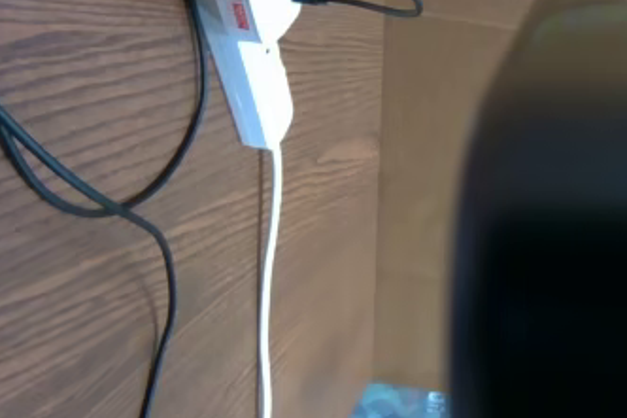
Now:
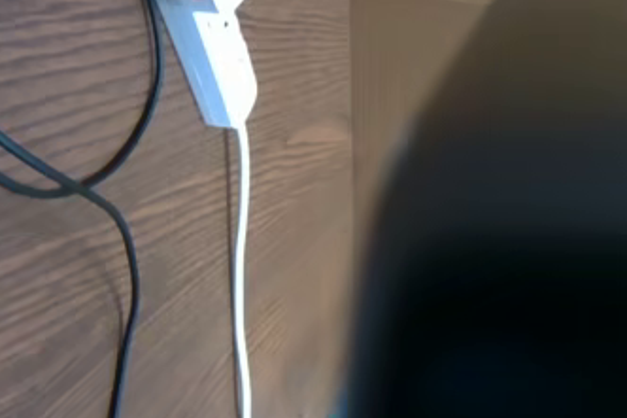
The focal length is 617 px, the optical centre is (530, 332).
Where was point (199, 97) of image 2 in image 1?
[238, 119]
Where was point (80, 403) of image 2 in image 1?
[112, 412]
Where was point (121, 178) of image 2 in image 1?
[163, 197]
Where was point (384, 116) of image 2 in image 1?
[412, 134]
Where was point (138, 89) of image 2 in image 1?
[183, 113]
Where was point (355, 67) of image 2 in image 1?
[386, 86]
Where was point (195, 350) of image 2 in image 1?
[221, 361]
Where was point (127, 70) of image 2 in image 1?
[173, 96]
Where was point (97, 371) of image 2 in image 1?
[129, 381]
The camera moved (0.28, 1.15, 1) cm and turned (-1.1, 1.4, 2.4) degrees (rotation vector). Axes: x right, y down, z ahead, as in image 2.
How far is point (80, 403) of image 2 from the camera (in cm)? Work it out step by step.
In image 1: (112, 412)
Lens distortion: too large to triangulate
Depth by eye ≈ 37.7 cm
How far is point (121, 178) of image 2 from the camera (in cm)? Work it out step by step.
In image 1: (163, 197)
Lens distortion: small
With the camera's turn undone = (163, 197) rotated by (1.1, -1.4, -2.4) degrees = (135, 199)
Parallax in y = 199 - 178 = 21 px
Pixels from centre = 199 - 332 = -133 px
Depth = (focal length * move down - pixels from centre * move ahead) / parallax = (617 * 1.15 - (-133) * 1) / 21 = (709.55 - (-133)) / 21 = 842.55 / 21 = 40.1 cm
